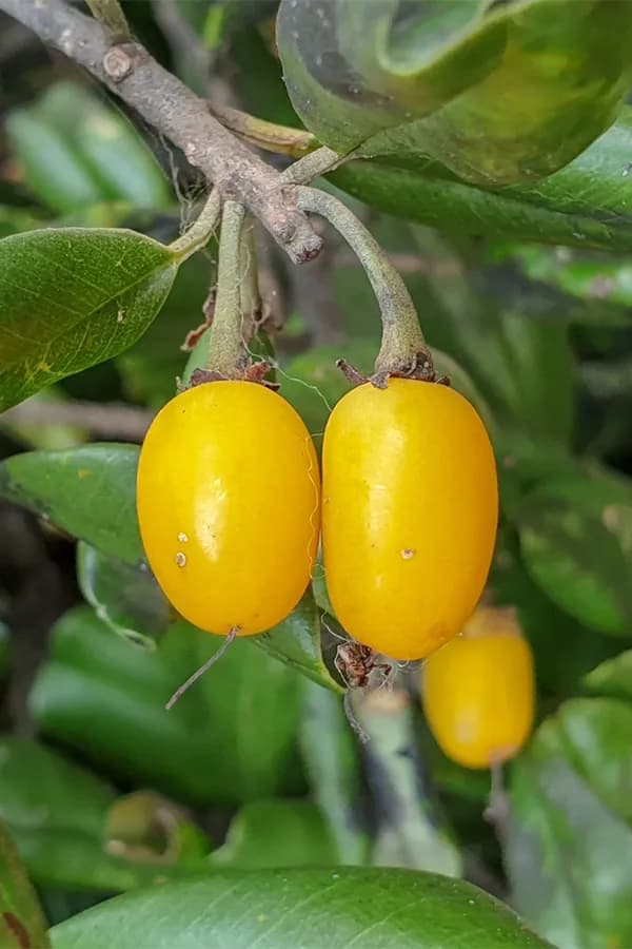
Q: I need the length of the yellow fruit at (407, 514).
[1] 2.2 cm
[2] 0.6 cm
[3] 1.1 cm
A: 1
Q: How much does the fruit stalk attachment at (384, 288) measure along its longest side?
A: 1.9 cm.
Q: Distance, the small yellow fruit at (481, 691) to the yellow fruit at (407, 514)?
[1] 5.7 cm
[2] 8.8 cm
A: 2
Q: How long is the small yellow fruit at (481, 691) in reality?
[1] 3.6 cm
[2] 6.2 cm
[3] 2.1 cm
A: 3
Q: The small yellow fruit at (481, 691): how wide?
[1] 1.4 cm
[2] 2.9 cm
A: 1
Q: Measure the straight-line distance from the fruit stalk attachment at (384, 288) to the brown calyx remnant at (384, 374).
A: 1.0 cm.
Q: How wide must the gripper open to fit around the yellow fruit at (407, 514)?
A: 1.4 cm.
